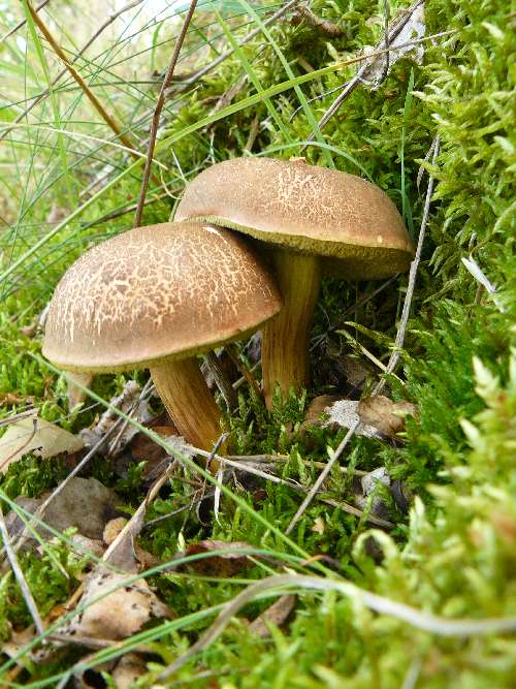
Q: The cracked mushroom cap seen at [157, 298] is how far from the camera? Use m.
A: I'd estimate 0.179 m.
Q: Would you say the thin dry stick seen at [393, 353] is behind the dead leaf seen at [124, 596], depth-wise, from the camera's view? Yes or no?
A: yes
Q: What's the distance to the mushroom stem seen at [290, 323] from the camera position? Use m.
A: 0.229 m from the camera.
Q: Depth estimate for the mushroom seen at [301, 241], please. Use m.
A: Roughly 0.190 m.
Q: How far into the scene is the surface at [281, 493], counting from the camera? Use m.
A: The depth is 0.192 m.
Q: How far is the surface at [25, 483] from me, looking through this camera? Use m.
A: 0.217 m from the camera.
